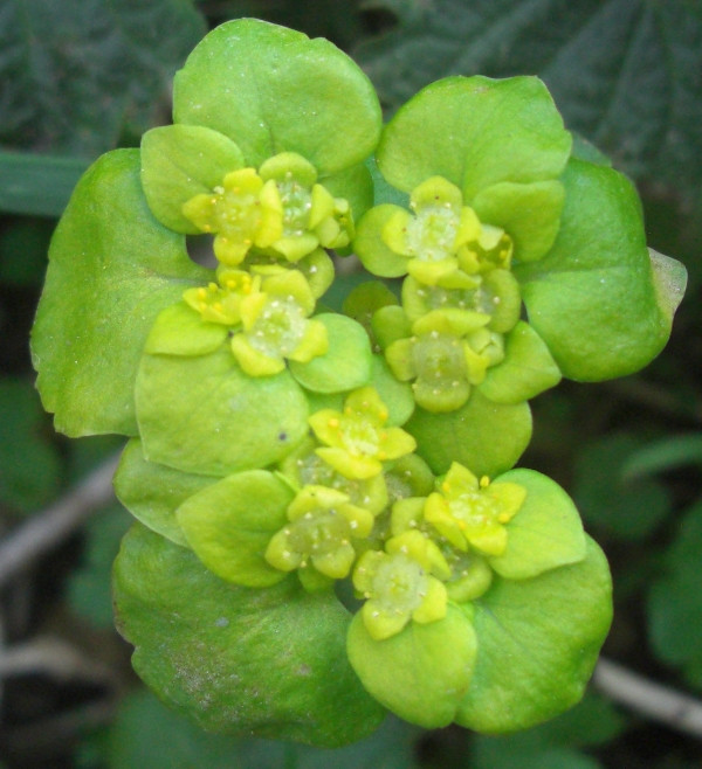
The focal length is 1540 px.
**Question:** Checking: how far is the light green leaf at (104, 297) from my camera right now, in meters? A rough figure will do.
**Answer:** Estimated at 0.07 m.

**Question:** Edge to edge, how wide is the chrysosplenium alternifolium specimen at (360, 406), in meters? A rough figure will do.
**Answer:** 0.03 m

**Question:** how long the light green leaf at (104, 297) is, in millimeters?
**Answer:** I'd guess 14 mm.

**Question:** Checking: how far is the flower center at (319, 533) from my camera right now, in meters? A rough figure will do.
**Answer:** Its depth is about 0.07 m.

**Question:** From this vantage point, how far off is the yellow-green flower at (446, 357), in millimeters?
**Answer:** Somewhere near 71 mm.

